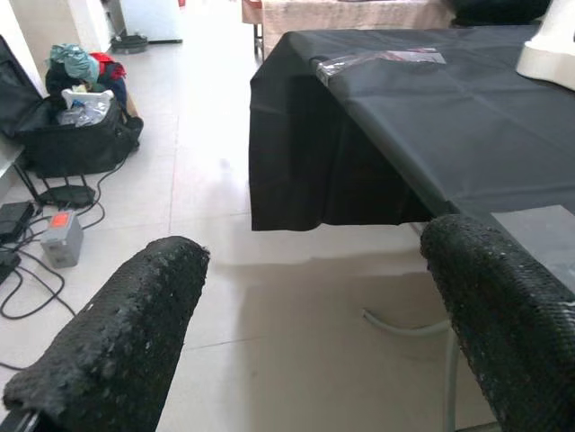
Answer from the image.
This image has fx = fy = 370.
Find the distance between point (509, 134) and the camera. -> about 33.1 centimetres
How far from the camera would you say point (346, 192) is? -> about 88.6 centimetres
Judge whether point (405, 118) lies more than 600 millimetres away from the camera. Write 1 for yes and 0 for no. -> 0
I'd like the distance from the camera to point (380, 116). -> about 36.1 centimetres
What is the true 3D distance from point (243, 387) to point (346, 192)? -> about 52.1 centimetres
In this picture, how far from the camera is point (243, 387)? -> about 87.4 centimetres
